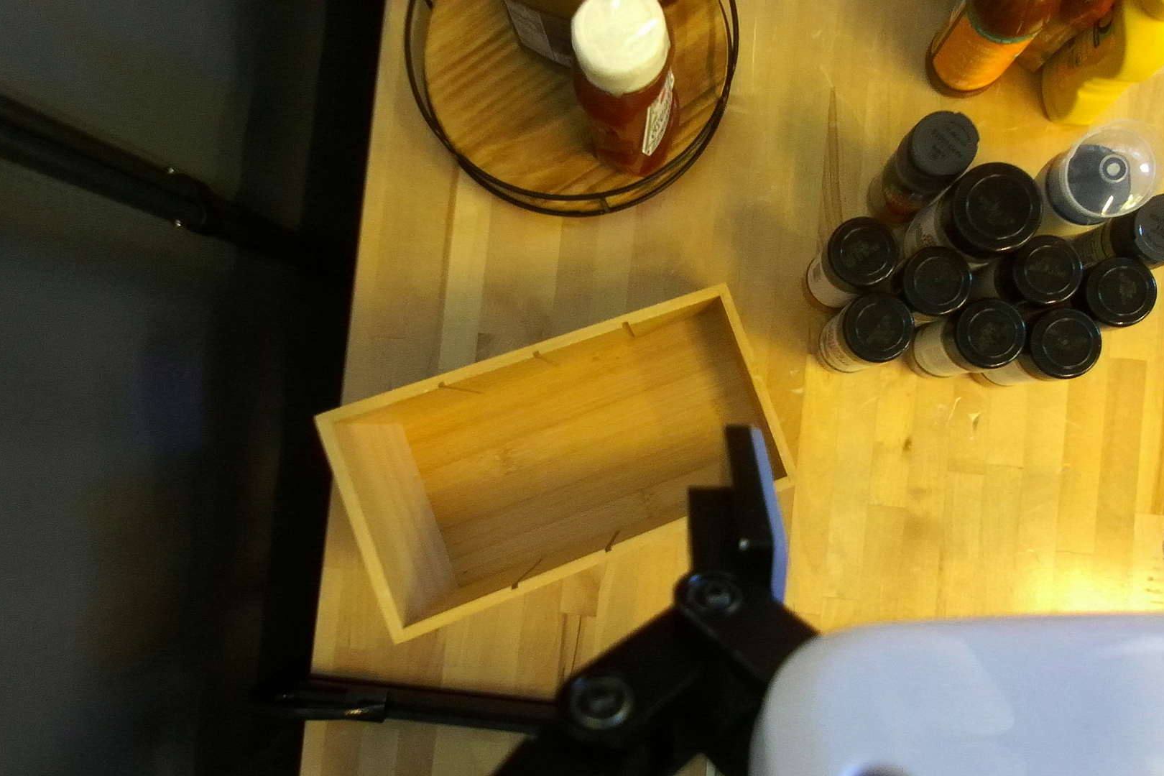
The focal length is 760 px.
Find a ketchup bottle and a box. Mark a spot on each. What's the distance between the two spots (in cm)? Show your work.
Ketchup bottle: pixel (621, 39), depth ≈ 39.7 cm
Box: pixel (525, 459), depth ≈ 57.2 cm
Difference in the image plane ≈ 24.8 cm
Depth difference = 57.2 - 39.7 = 17.5 cm
Total distance = sqrt(difference in the image plane^2 + depth difference^2) = sqrt(24.8^2 + 17.5^2) = 30.4 cm
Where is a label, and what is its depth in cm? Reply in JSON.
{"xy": [659, 111], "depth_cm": 46.9}
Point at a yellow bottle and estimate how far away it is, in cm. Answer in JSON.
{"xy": [1114, 54], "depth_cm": 48.6}
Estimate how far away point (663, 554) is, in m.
0.574
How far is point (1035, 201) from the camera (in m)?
0.449
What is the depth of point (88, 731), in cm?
54.7
